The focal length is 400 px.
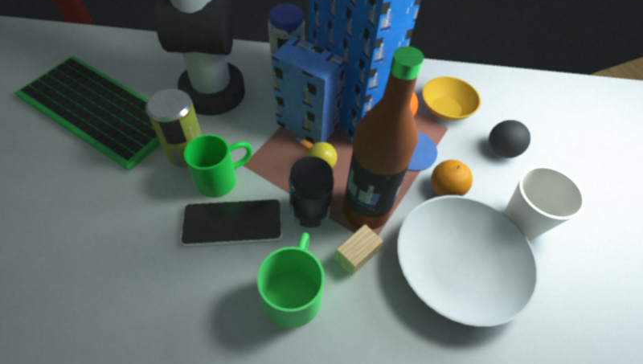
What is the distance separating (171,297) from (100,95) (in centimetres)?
42.2

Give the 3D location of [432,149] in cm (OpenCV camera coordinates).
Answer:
(19.7, -5.7, 71.5)

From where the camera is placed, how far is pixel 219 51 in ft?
2.102

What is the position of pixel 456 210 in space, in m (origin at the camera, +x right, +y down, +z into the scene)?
(0.208, 0.045, 0.624)

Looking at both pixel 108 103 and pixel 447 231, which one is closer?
pixel 447 231

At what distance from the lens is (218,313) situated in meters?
0.545

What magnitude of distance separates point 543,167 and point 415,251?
8.85 inches

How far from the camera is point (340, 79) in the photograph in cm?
63.6

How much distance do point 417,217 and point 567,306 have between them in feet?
0.789

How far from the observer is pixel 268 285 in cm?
56.6

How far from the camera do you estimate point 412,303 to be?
56.6cm

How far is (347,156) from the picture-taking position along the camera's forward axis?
0.704 m

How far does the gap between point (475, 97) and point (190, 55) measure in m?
0.519

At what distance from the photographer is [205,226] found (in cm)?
60.7

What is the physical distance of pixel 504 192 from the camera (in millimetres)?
678

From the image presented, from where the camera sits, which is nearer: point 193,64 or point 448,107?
point 193,64

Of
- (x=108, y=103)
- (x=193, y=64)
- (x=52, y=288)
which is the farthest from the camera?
(x=108, y=103)

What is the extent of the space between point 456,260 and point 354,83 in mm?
310

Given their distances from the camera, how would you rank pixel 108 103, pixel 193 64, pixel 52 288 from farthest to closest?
pixel 108 103 → pixel 193 64 → pixel 52 288

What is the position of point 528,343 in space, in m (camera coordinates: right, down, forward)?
(0.277, 0.216, 0.543)

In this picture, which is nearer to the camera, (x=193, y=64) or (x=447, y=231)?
(x=447, y=231)

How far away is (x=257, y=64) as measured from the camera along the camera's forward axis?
2.713 ft

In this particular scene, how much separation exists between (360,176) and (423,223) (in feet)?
0.515
